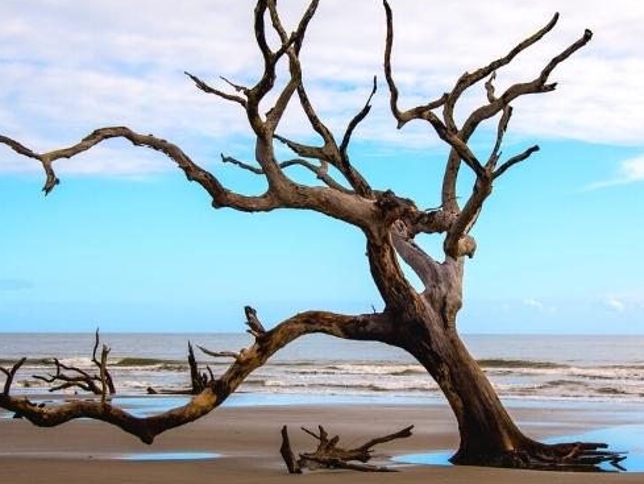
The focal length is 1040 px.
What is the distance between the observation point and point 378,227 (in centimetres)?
1145

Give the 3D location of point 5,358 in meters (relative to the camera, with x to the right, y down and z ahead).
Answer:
(-19.84, 7.28, 64.88)

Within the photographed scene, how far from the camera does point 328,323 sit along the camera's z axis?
11.2 metres

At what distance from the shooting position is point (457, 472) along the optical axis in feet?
34.0

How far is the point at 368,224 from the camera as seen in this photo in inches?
450

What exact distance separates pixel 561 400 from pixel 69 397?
12.6 metres

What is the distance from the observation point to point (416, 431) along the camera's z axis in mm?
16486

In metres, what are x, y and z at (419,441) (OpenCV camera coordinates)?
(1.37, 2.80, 14.74)

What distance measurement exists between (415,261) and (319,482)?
11.6 ft

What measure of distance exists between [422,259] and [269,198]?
206 cm

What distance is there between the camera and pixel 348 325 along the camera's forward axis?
37.1ft

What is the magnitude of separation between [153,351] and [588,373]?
42.8m

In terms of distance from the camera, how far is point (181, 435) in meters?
15.5

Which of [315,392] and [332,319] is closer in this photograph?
[332,319]

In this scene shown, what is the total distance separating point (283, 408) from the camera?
2259 cm

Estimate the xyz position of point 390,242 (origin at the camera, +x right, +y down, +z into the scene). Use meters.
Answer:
(0.76, 0.00, 11.65)

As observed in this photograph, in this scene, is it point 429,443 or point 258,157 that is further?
point 429,443

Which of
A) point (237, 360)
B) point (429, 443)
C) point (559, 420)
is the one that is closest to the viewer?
point (237, 360)

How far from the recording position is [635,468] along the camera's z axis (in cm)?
1142

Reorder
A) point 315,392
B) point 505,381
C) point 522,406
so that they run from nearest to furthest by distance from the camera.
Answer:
1. point 522,406
2. point 315,392
3. point 505,381

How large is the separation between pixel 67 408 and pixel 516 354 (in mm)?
63444

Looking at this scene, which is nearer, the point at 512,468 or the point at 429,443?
the point at 512,468

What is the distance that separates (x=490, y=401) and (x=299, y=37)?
14.7ft
